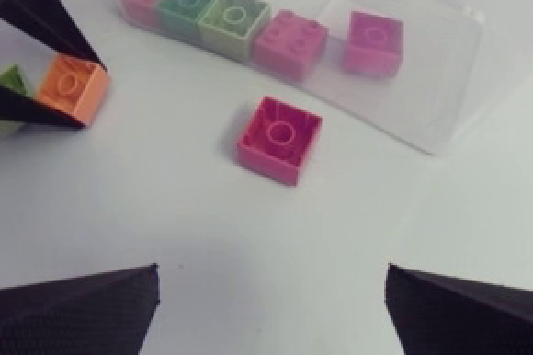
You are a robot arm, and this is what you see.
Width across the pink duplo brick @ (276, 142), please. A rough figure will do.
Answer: About 3 cm.
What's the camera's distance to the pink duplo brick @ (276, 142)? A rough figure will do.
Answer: About 20 cm.
